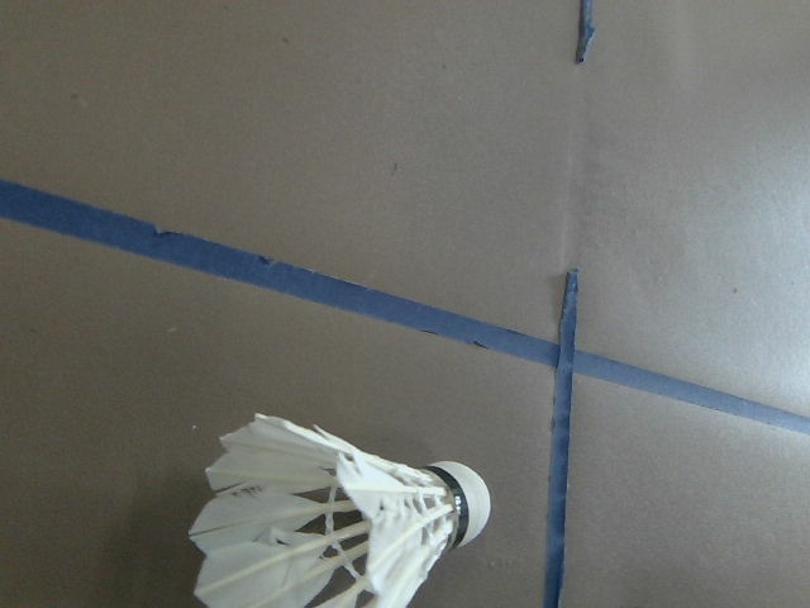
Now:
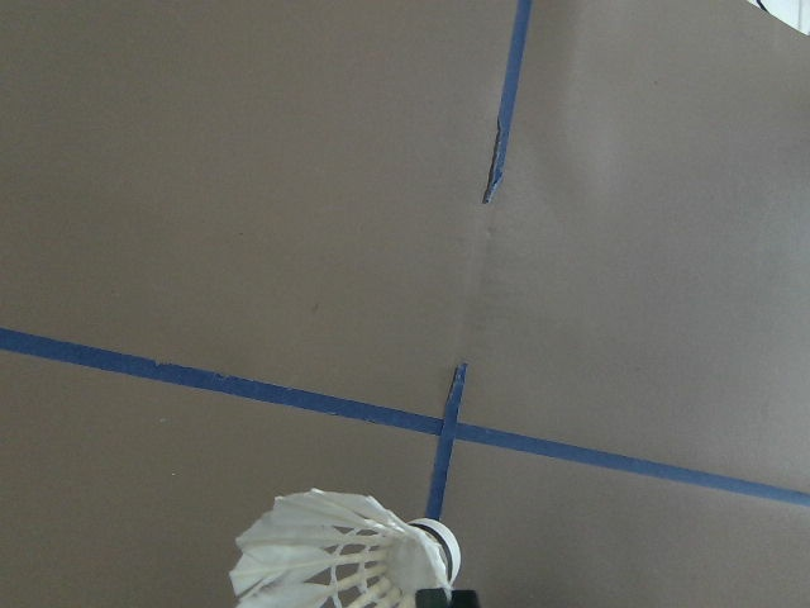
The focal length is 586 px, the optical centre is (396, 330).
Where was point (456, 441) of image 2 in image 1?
[575, 376]
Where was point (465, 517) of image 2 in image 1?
[595, 480]
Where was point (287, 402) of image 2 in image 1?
[366, 310]
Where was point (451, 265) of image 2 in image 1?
[551, 136]
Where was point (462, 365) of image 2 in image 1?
[573, 271]
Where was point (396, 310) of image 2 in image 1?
[496, 188]
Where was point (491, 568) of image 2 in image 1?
[623, 547]
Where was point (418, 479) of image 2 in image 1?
[538, 428]
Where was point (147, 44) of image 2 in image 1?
out of view
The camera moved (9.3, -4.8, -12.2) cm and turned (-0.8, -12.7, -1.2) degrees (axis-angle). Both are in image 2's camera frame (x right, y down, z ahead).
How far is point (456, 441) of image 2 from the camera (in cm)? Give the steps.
Same point in image 1: (575, 376)
Lens distortion: small
With the camera's turn undone = (575, 376) rotated by (0.8, 12.7, 1.2) degrees = (729, 378)
Disparity in x = 729 - 456 = 273 px
Pixels from centre = 729 - 396 = 333 px
Depth = (focal length · move right - pixels from centre · move ahead) / disparity = (586 · 9.3 - 333 · (-12.2)) / 273 = (5449.8 - (-4062.6)) / 273 = 9512.4 / 273 = 34.8 cm
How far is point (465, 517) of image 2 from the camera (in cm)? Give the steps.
Same point in image 1: (595, 480)
Lens distortion: small
With the camera's turn undone = (595, 480) rotated by (0.8, 12.7, 1.2) degrees = (750, 493)
Disparity in x = 750 - 465 = 285 px
Pixels from centre = 750 - 396 = 354 px
Depth = (focal length · move right - pixels from centre · move ahead) / disparity = (586 · 9.3 - 354 · (-12.2)) / 285 = (5449.8 - (-4318.8)) / 285 = 9768.6 / 285 = 34.3 cm
